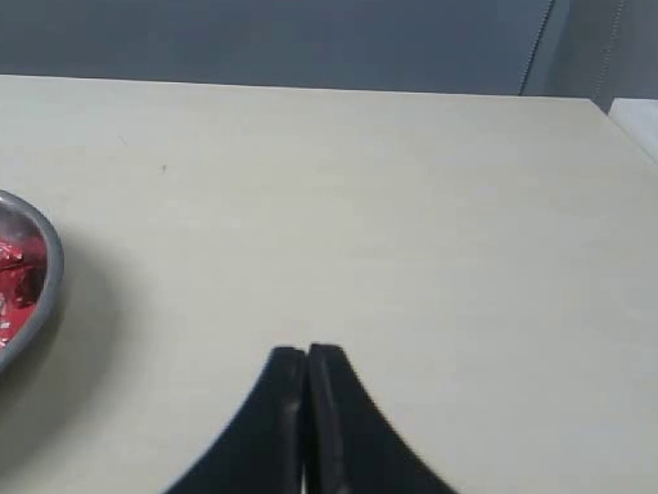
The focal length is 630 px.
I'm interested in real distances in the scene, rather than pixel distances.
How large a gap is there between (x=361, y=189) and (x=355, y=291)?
12.6cm

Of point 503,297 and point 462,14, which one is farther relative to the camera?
point 462,14

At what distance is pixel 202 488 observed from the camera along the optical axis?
7.2 centimetres

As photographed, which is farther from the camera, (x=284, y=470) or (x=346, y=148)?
(x=346, y=148)

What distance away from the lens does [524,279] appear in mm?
438

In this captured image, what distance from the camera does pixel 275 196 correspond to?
19.51 inches

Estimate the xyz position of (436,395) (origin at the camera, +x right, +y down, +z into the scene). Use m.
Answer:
(0.058, 0.080, 0.351)

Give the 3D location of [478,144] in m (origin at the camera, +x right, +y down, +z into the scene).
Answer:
(0.140, -0.096, 0.594)

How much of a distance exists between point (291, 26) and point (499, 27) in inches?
12.57

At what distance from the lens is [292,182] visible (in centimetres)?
51.3

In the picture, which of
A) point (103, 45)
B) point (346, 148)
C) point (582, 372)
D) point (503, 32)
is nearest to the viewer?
point (582, 372)

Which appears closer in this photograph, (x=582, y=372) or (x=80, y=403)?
(x=80, y=403)

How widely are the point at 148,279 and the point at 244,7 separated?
601 millimetres

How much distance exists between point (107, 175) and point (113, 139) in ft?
0.197

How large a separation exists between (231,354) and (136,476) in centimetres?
8.5

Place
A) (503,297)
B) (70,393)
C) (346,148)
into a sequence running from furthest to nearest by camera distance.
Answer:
(346,148)
(503,297)
(70,393)

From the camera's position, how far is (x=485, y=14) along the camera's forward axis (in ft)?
3.117

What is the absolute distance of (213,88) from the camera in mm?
651

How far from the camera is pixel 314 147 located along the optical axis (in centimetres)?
56.4

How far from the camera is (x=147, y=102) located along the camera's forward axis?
0.611m

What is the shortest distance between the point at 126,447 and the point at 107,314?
0.095m

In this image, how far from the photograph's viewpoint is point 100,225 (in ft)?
1.459

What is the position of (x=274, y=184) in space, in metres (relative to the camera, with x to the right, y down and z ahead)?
(-0.044, -0.051, 0.509)
